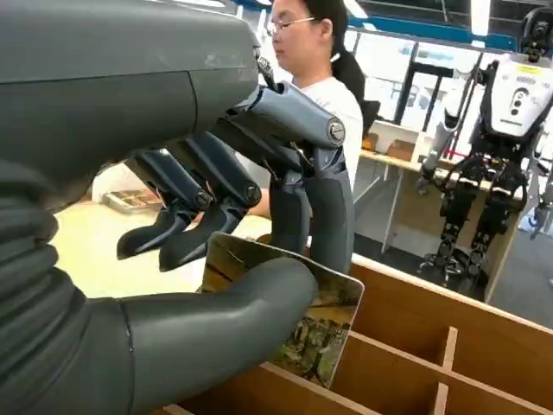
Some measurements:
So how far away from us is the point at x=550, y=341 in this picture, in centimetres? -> From where the picture was taken, the point at x=550, y=341 is about 13.5 centimetres away.
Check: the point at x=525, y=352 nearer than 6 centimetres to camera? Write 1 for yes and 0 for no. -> 0
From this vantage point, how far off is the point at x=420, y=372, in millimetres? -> The point at x=420, y=372 sits 129 millimetres from the camera.
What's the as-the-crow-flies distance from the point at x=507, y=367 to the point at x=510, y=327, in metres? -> distance from the point at x=507, y=367 to the point at x=510, y=327 is roughly 0.017 metres
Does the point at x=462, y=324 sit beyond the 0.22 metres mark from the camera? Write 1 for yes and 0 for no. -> 0
